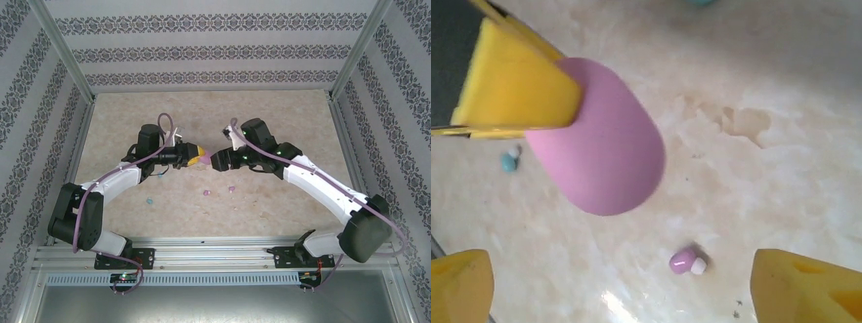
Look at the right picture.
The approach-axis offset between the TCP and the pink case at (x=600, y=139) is 5 cm.
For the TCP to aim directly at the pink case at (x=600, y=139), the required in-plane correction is 1 cm to the left and 1 cm up.
